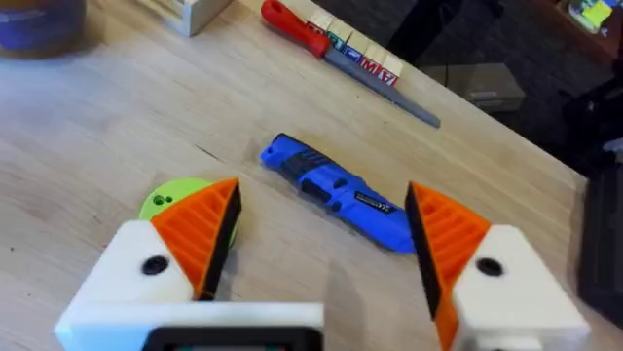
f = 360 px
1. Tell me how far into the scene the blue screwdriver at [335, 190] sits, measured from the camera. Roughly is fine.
About 0.38 metres.
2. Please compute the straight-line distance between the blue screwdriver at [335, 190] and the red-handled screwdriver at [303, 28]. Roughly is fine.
About 0.24 metres apart.
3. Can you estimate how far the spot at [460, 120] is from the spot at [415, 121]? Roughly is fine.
About 0.09 metres apart.
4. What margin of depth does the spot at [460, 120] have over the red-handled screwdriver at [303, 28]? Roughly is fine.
Just about 0.07 metres.
